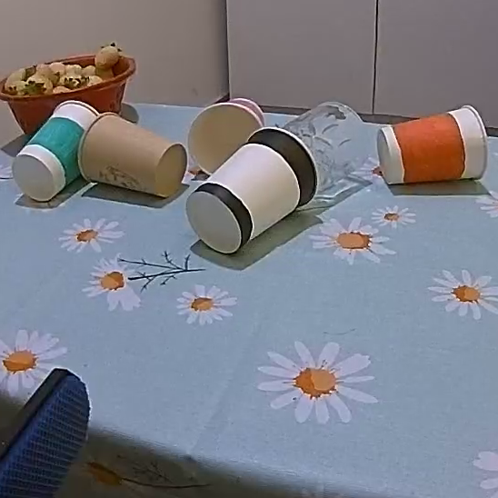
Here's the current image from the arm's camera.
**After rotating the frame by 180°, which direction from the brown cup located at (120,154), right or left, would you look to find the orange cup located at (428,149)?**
left

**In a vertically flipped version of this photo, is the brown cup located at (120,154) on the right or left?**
left

